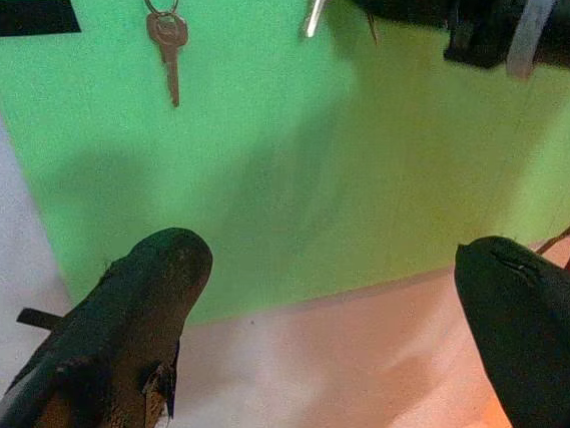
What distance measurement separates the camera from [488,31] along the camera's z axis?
0.619 feet

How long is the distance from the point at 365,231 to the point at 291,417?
27.3 centimetres

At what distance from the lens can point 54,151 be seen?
0.237 m

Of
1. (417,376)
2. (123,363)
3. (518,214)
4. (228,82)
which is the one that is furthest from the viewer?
(417,376)

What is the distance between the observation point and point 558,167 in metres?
0.411

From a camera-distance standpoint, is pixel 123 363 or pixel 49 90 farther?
pixel 49 90

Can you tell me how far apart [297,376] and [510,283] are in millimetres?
407

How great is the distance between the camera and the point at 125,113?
239 millimetres

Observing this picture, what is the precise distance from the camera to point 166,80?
237mm

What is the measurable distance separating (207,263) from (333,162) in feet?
0.723

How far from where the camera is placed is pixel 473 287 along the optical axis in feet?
0.301

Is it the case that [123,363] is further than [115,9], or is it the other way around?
[115,9]

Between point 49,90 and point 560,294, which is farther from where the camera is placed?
point 49,90

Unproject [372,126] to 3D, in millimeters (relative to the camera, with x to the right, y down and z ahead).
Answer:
(65, -65, 305)

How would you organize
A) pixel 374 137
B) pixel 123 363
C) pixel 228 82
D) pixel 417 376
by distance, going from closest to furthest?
1. pixel 123 363
2. pixel 228 82
3. pixel 374 137
4. pixel 417 376

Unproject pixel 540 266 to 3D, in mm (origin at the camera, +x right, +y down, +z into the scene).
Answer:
(48, 10, 76)

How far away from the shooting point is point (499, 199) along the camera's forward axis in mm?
404

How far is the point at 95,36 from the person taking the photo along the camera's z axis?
214mm

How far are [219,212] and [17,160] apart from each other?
126mm

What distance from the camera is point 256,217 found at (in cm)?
31.2

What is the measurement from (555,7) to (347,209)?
0.199 meters

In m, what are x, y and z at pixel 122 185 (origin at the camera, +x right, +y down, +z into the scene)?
(-0.103, -0.018, 0.262)

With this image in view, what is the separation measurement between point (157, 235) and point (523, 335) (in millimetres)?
78
